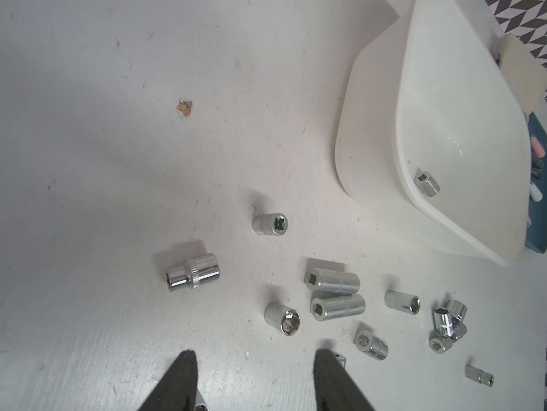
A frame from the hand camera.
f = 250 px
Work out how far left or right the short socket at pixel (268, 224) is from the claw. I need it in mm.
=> Close to 21 millimeters right.
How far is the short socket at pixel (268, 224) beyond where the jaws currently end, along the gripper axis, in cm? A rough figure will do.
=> I'd say 8 centimeters.
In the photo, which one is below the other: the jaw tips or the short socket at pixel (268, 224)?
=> The jaw tips appear below the short socket at pixel (268, 224) in the photo.
